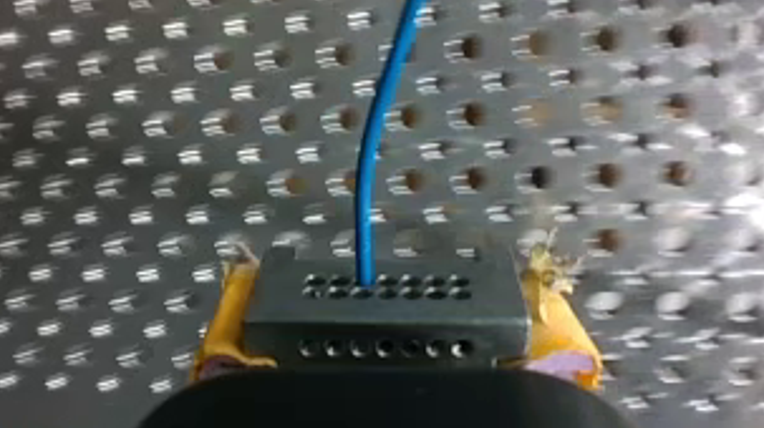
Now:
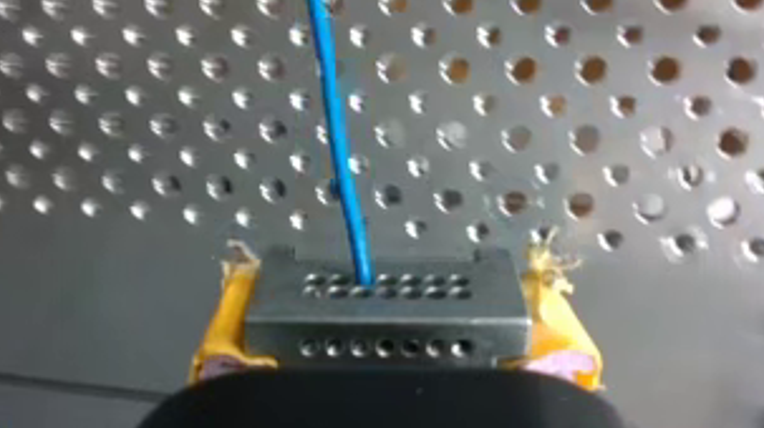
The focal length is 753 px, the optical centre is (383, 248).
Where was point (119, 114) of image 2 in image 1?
out of view
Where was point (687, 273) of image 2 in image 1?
hidden
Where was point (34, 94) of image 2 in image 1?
out of view
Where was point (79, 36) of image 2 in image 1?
out of view
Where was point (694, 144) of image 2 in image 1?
hidden
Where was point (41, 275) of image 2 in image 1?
out of view
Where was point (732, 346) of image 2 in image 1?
out of view
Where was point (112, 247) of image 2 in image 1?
out of view
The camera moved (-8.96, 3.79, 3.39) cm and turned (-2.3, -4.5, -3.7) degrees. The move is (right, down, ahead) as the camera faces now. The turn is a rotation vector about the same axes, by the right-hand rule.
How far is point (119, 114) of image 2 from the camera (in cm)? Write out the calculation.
In image 1: out of view, so can't triangulate
Estimated depth ≈ 26.3 cm
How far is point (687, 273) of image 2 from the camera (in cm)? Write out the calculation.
In image 1: hidden, so can't triangulate
Estimated depth ≈ 22.5 cm
